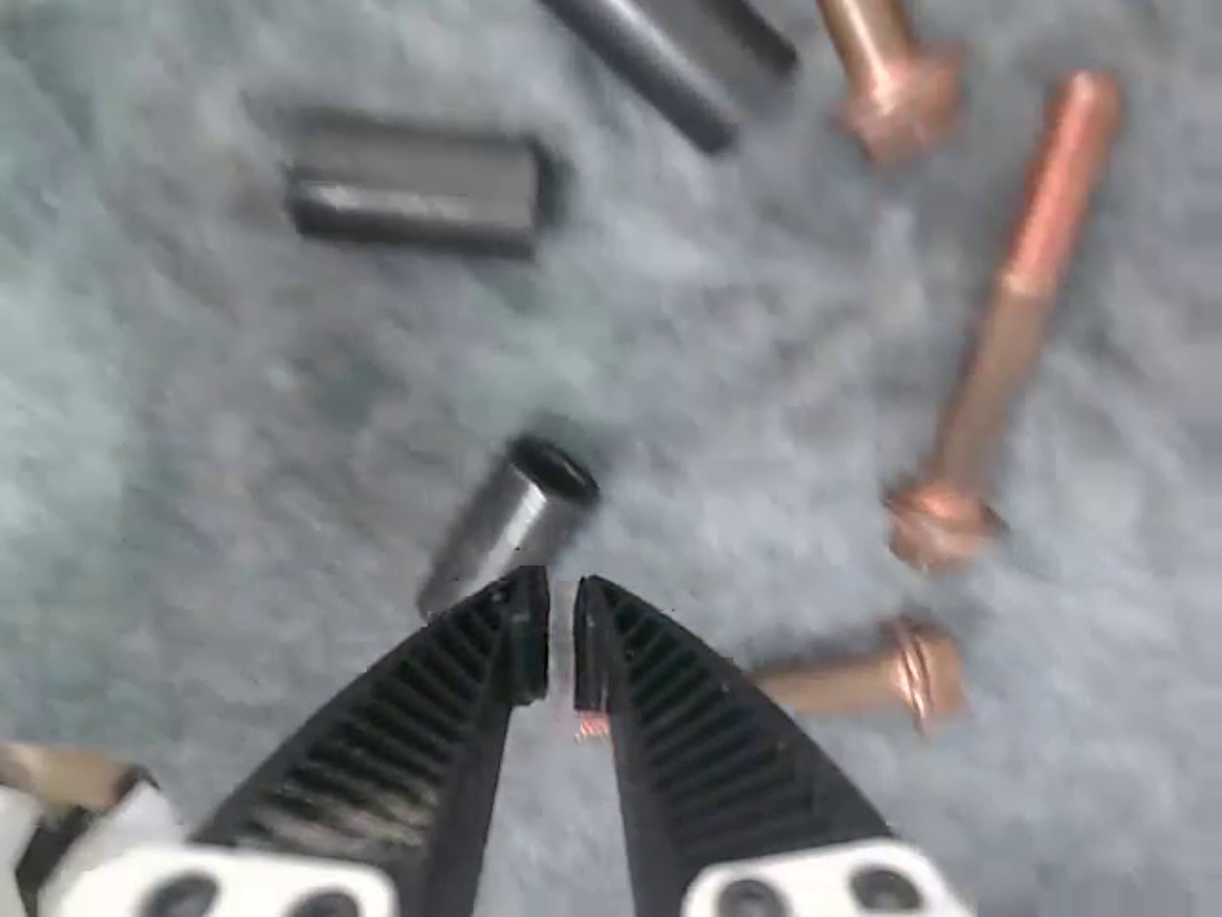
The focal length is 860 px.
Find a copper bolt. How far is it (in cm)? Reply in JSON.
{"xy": [944, 520], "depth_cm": 14.4}
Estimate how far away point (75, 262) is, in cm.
14.8
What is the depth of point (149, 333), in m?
0.153
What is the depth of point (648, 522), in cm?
16.1
